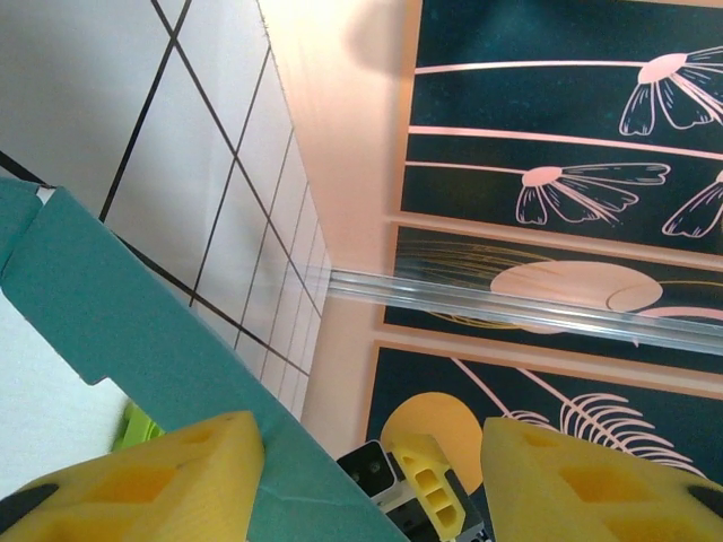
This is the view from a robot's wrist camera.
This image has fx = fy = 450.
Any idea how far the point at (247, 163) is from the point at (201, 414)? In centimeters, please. 26
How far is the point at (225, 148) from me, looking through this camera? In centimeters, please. 29
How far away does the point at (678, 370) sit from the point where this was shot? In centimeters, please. 77
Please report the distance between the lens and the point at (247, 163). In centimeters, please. 33
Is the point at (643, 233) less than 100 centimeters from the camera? Yep
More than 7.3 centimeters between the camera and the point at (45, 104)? Yep
